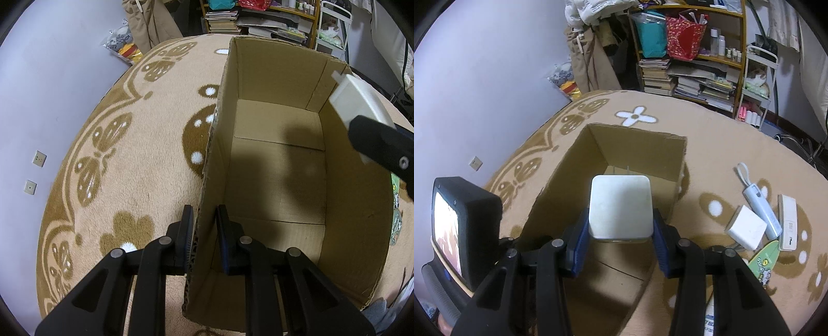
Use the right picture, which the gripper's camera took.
The distance of the surface at column 538, row 146 from the white plug adapter at pixel column 620, row 207 is about 417 millimetres.
The distance of the open box at pixel column 639, row 155 from the white cube charger at pixel column 746, row 227 is about 207 millimetres.
The distance of the surface at column 529, row 127 from the surface at column 612, row 103 is about 941 millimetres.
The distance of the surface at column 655, row 44 from the surface at column 632, row 260 is about 1019 millimetres.
The distance of the surface at column 496, row 255 from the surface at column 514, row 168 is about 416 millimetres.
Along the depth axis, the surface at column 538, row 146 lies beyond the open box at pixel column 639, row 155 by 191 millimetres.
